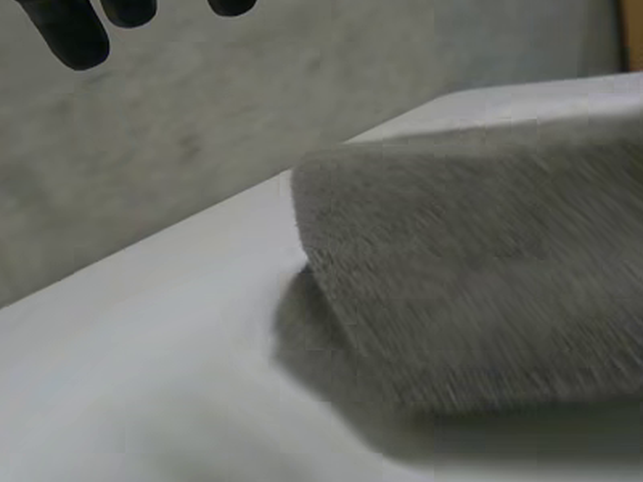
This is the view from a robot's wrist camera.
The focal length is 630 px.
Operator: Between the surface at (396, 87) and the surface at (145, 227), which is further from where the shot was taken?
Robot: The surface at (396, 87)
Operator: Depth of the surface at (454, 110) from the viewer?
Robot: 817 mm
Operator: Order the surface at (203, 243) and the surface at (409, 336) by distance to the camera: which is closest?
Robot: The surface at (409, 336)
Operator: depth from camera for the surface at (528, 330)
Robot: 271 mm
